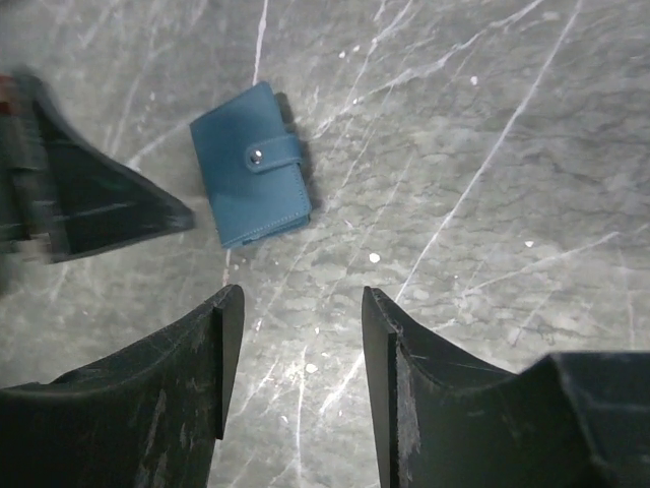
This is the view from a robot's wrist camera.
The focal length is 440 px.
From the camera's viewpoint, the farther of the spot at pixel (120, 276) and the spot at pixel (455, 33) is the spot at pixel (120, 276).
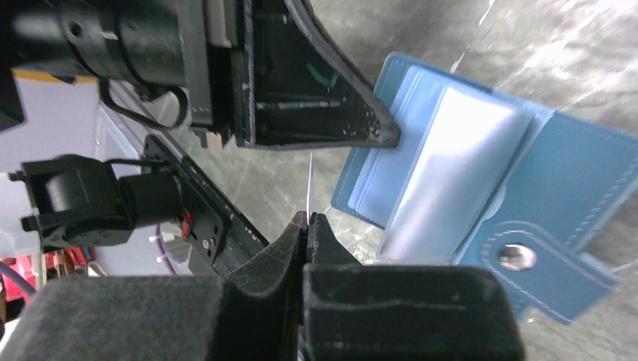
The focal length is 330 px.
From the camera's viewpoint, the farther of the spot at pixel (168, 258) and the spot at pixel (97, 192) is the spot at pixel (168, 258).
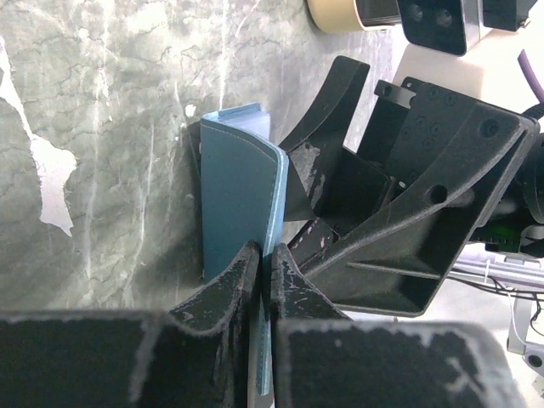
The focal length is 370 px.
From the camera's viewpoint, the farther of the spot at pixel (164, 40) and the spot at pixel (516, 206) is the spot at pixel (516, 206).
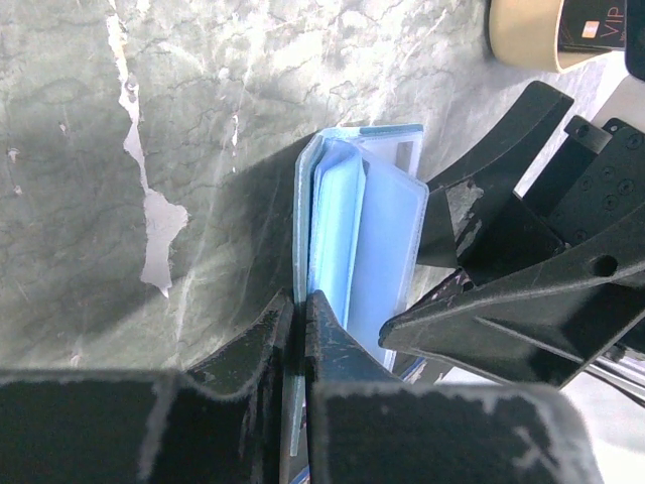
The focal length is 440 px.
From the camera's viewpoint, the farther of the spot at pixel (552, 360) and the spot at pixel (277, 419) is the spot at pixel (552, 360).
